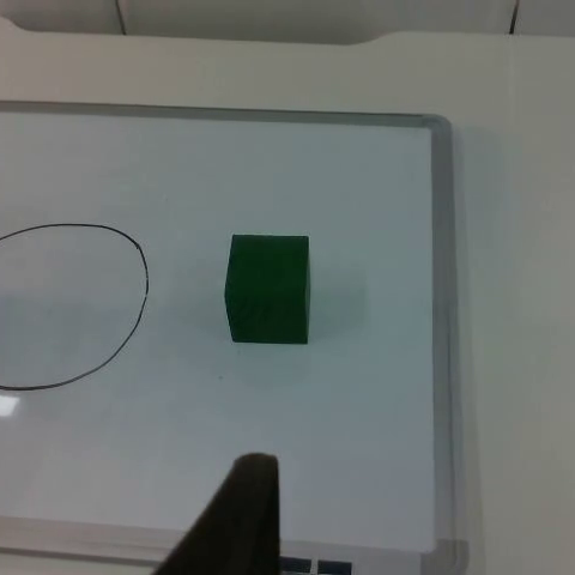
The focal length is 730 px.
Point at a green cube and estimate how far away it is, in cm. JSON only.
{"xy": [270, 289], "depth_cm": 42.9}
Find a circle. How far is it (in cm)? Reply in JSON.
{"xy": [143, 288], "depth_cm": 50.3}
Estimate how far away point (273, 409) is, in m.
0.437
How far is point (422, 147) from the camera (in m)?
0.586
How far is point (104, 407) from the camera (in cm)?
44.3
